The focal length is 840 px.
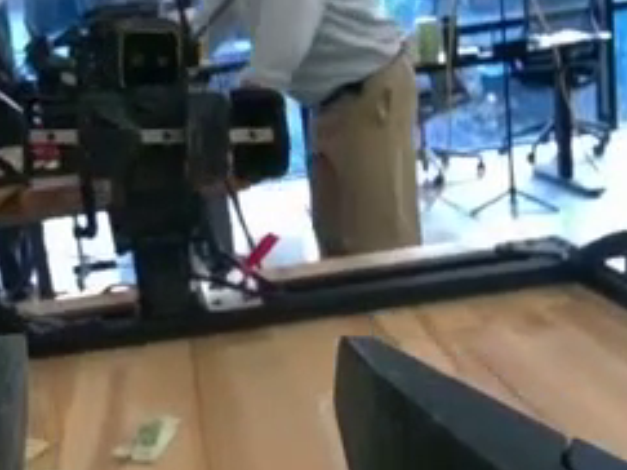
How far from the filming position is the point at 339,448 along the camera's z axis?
0.55 metres

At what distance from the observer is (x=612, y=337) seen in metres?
0.69

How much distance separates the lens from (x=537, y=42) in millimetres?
4640

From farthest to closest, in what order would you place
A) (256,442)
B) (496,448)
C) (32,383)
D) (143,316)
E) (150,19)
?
(143,316) → (32,383) → (150,19) → (256,442) → (496,448)

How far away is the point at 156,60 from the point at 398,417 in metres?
0.54

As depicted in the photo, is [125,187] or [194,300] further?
[194,300]

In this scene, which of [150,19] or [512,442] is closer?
[512,442]

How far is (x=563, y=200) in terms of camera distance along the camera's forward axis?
14.182 ft

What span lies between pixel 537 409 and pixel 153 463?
0.25m

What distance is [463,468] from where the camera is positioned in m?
0.08

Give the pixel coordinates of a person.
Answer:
(295,37)

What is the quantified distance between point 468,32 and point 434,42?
0.32 metres

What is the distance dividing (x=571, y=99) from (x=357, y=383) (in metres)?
4.91

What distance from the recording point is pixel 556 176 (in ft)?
15.36

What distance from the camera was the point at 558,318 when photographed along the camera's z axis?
0.73m

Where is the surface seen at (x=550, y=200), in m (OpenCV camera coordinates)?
(1.084, -0.166, 4.323)

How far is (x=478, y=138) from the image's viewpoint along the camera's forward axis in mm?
4668

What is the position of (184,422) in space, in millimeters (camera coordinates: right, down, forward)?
(-92, 133, 594)
